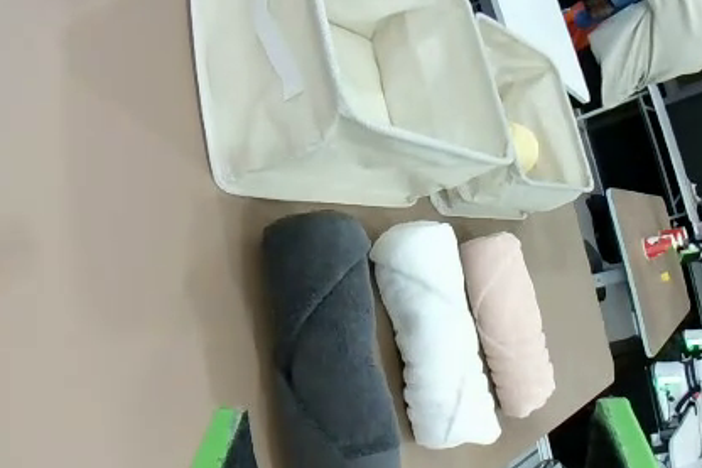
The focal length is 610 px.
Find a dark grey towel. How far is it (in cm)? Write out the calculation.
Position in the image: (323, 360)
Opposite edges: (274, 368), (379, 353)
Size in pixels = √((379 − 274)² + (368 − 353)²) = 106 px
True size ≈ 7.8 cm
Distance = focal length × true size / size in pixels = 610 × 7.8 / 106 = 44.9 cm
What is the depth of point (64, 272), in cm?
32.6
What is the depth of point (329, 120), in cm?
40.3
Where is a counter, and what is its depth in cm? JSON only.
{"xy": [29, 259], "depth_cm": 30.8}
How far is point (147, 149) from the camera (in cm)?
40.2
